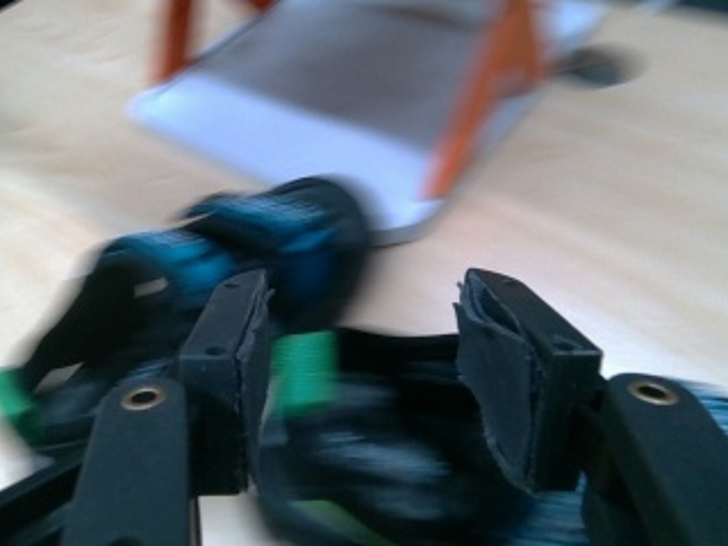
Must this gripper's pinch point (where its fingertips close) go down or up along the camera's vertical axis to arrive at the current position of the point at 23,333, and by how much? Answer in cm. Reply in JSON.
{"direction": "down", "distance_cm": 2.6}

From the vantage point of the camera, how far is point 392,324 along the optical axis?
233 mm

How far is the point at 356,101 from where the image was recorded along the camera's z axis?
1.027 feet

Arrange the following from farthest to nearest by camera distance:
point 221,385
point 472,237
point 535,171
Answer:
point 535,171 → point 472,237 → point 221,385

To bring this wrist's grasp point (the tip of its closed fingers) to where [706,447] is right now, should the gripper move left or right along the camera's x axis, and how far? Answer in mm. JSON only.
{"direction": "right", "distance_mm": 39}

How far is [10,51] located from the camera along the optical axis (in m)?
0.425

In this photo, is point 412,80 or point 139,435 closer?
point 139,435

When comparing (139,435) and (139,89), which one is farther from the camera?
(139,89)

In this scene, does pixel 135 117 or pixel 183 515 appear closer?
pixel 183 515

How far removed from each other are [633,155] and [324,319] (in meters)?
0.192

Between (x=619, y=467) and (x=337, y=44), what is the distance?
1.142ft

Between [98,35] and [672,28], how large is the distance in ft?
1.467

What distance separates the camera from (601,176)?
270 millimetres

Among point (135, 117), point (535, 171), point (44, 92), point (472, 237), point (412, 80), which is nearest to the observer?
point (472, 237)

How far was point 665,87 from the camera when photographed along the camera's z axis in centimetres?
30.4

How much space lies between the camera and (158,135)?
0.331 metres

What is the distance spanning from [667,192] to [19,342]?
1.126 feet

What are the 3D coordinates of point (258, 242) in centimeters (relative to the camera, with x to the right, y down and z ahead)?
(-4.2, -1.2, 19.3)

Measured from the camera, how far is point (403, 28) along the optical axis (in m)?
0.352

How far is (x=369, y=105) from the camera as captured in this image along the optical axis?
308mm

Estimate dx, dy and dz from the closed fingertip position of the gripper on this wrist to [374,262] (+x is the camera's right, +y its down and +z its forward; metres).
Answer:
(0.005, -0.012, 0.140)

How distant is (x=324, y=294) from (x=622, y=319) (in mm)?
130

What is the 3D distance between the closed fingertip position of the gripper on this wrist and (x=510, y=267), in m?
0.150

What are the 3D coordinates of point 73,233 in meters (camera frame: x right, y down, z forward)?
(-0.176, -0.024, 0.286)

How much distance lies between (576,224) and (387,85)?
14.6 cm

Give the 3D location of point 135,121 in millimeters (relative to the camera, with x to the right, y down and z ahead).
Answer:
(-164, -109, 342)

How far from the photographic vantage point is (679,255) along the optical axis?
0.786 feet
